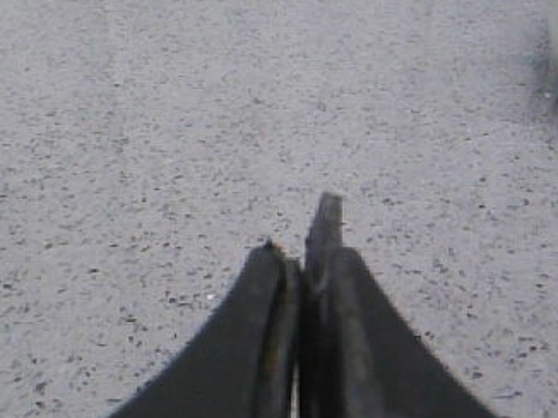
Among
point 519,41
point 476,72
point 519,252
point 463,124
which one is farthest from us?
point 519,41

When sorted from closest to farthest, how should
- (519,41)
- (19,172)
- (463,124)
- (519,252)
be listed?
(519,252), (19,172), (463,124), (519,41)

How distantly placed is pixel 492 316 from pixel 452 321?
12 mm

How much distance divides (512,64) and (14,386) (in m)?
0.289

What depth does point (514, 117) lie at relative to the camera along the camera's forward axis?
360mm

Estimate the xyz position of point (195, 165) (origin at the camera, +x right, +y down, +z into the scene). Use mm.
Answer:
(-32, -17, 324)

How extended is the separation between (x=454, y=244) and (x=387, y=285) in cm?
3.3

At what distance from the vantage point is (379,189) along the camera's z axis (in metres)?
0.308

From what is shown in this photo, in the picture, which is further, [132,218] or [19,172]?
[19,172]

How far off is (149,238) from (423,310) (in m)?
0.093

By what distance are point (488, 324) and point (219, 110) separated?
0.170 meters

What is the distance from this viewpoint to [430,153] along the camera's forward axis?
1.092 ft

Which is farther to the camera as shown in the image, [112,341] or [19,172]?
[19,172]

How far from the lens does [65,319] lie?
0.247 m

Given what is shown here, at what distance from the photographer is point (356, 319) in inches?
3.92

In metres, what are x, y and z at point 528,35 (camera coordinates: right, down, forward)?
(0.138, -0.096, 0.452)

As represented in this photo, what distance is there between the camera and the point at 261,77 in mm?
398

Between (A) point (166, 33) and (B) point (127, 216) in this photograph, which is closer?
(B) point (127, 216)

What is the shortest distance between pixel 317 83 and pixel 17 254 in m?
0.173

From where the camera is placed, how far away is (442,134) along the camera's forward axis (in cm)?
34.6

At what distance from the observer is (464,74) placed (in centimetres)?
40.3

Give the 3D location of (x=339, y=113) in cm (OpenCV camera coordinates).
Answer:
(2.7, -4.1, 36.4)

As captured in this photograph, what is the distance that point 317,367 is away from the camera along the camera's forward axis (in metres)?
0.110
